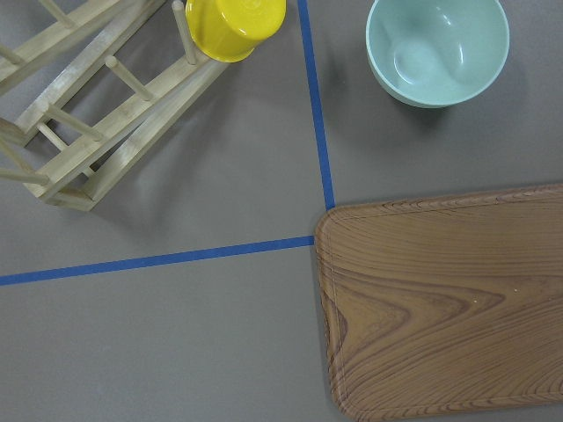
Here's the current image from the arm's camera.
Operator: Where along the depth axis is the brown wooden board at [439, 298], counting from the camera?
Robot: Approx. 41.2 centimeters
Operator: What's the range from the camera to the point at [29, 294]?
Robot: Approx. 43.4 centimeters
Operator: Find the depth of the pale green bowl.
Robot: Approx. 43.6 centimeters
Operator: please estimate depth for the yellow cup
Robot: Approx. 33.9 centimeters
Operator: For this image, is the point at [154, 125] less than 20 centimeters away from the camera? Write 1 for yes and 0 for no.
Robot: 0
